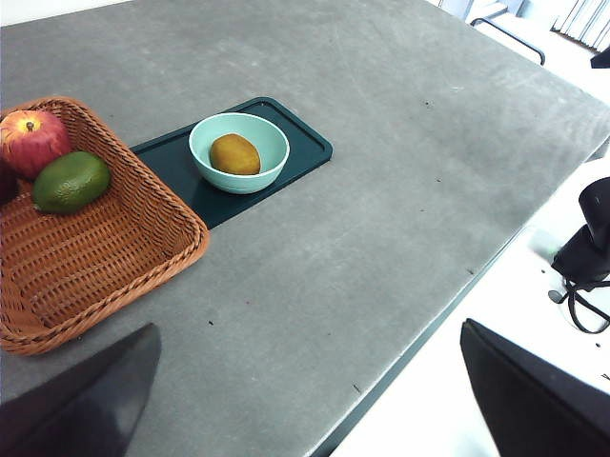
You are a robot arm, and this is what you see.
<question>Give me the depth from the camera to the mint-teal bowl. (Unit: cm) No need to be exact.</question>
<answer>52</answer>
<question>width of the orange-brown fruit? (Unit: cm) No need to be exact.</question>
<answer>6</answer>
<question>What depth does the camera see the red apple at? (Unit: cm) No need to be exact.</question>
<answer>45</answer>
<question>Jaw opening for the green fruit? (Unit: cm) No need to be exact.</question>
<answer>6</answer>
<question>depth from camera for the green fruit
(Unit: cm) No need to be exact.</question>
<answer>45</answer>
